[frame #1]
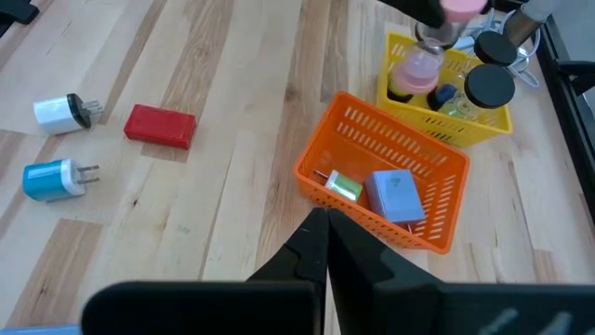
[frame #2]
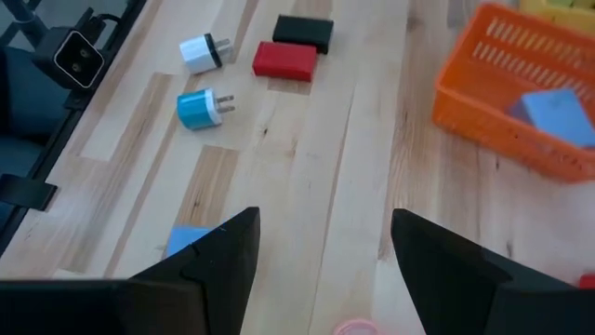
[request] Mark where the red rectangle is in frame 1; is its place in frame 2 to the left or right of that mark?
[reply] right
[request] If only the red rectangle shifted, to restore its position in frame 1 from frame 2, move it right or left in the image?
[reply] left
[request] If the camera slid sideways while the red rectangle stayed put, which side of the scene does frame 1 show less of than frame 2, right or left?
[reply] left
